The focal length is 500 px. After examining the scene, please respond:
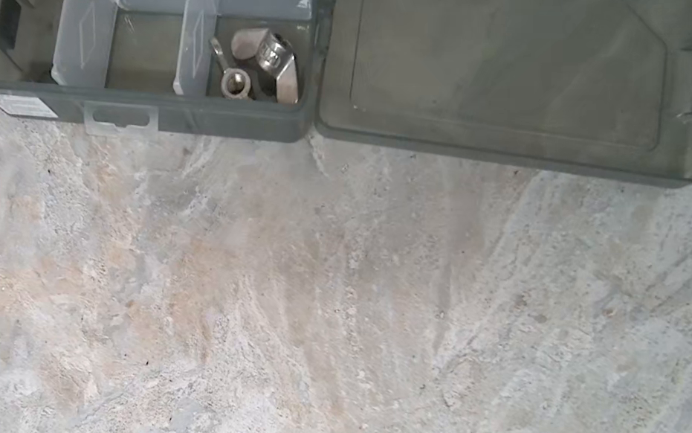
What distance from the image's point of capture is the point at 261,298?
0.29 m

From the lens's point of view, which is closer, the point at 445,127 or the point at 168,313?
the point at 168,313

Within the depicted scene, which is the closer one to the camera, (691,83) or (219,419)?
(219,419)

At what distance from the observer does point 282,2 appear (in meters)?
0.31

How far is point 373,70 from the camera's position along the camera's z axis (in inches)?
12.86

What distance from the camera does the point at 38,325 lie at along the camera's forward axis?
0.28 meters

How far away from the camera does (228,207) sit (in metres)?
0.30

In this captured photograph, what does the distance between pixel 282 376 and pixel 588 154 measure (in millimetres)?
201

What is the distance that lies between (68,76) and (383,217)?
190 millimetres

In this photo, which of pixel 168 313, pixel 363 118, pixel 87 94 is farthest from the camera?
pixel 363 118

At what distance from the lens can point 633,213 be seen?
317mm

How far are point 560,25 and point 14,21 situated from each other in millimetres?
320

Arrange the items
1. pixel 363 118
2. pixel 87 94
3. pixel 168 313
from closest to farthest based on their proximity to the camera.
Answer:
pixel 87 94 < pixel 168 313 < pixel 363 118

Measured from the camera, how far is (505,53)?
33.4 cm

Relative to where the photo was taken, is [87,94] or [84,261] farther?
[84,261]

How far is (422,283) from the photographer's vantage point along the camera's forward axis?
0.30m

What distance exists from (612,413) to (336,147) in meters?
0.20

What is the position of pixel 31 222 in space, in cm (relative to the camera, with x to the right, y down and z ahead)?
(-20.1, 0.1, 29.1)

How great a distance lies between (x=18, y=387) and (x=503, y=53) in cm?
34.1

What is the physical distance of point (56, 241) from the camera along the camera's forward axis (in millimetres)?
289

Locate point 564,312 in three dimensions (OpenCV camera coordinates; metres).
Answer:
(0.113, 0.052, 0.300)

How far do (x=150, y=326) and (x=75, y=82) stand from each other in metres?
0.14

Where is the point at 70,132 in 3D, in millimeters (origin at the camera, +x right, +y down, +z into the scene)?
(-178, -51, 307)
